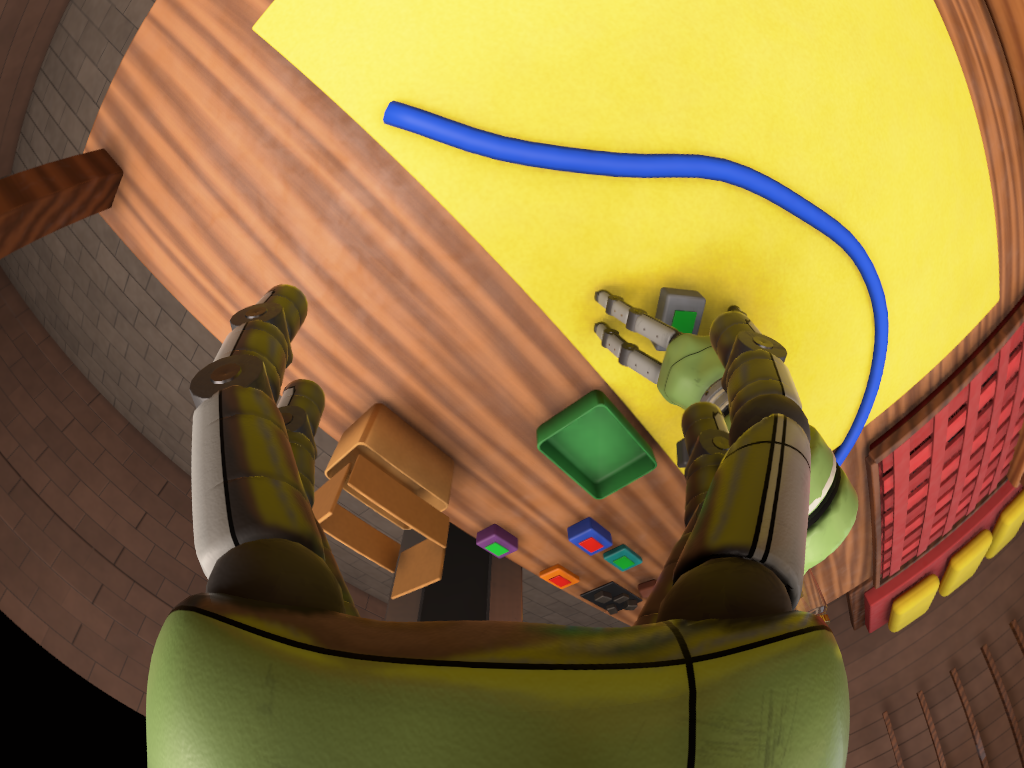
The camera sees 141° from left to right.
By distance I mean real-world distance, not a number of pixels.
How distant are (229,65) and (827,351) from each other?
798mm

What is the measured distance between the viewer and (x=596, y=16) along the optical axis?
26.6 centimetres

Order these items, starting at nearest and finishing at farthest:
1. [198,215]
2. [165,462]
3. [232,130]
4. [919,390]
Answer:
[232,130] < [198,215] < [919,390] < [165,462]

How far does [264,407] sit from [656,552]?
75.8cm

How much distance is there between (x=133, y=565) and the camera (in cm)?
117.9

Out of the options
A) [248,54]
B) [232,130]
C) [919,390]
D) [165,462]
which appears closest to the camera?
[248,54]

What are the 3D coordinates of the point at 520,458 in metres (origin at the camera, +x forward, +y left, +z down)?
(0.557, -0.011, 0.101)

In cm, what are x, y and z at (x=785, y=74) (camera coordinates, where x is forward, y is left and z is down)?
(27.4, -27.7, -31.3)

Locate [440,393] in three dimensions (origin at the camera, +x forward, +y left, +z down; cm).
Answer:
(50.0, 8.7, 1.2)

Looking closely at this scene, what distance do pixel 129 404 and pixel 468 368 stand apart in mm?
2066

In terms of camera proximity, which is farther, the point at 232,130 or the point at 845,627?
the point at 845,627

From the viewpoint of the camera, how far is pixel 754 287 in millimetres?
408

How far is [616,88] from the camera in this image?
0.305 meters

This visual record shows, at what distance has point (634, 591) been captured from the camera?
2.528ft

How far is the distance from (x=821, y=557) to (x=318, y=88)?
544mm

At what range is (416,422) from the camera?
52.5cm

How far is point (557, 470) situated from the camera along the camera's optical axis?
1.867 ft

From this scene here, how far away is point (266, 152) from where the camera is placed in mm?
337

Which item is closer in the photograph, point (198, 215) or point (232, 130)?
point (232, 130)

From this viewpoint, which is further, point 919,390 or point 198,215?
point 919,390

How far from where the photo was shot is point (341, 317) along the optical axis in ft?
1.457

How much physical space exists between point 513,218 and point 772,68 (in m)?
0.320

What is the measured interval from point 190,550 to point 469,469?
6.107ft
